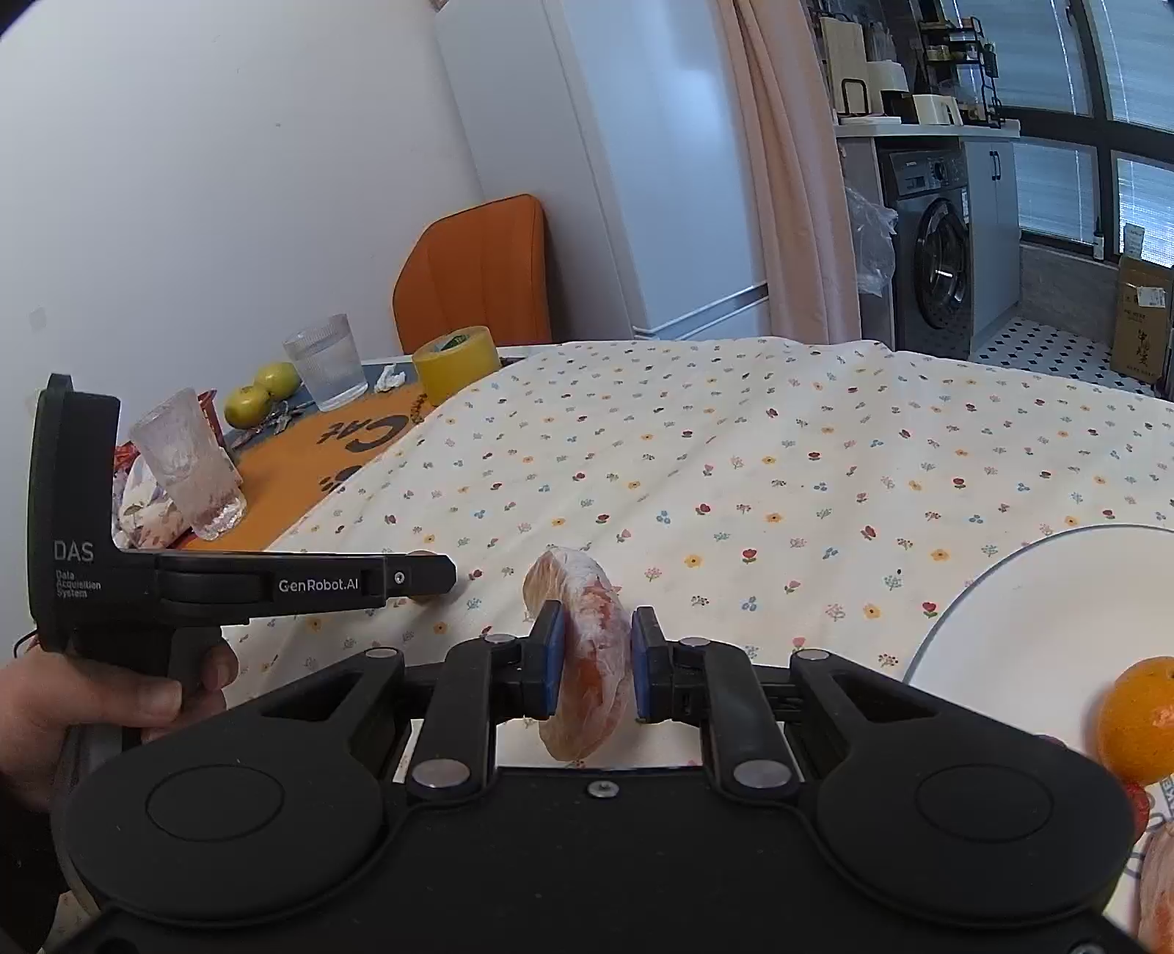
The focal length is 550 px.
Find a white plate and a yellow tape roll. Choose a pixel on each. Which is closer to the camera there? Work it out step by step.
White plate: at (1029, 647), depth ≈ 13.3 cm
Yellow tape roll: at (454, 359), depth ≈ 46.7 cm
Depths: 13.3 < 46.7
Closer to the camera: white plate
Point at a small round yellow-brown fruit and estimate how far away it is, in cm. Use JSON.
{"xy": [250, 402], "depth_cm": 63.2}
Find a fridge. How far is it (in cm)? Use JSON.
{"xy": [605, 111], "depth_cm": 74.1}
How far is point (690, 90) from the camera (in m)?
0.800
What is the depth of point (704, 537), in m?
0.254
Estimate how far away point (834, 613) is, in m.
0.190
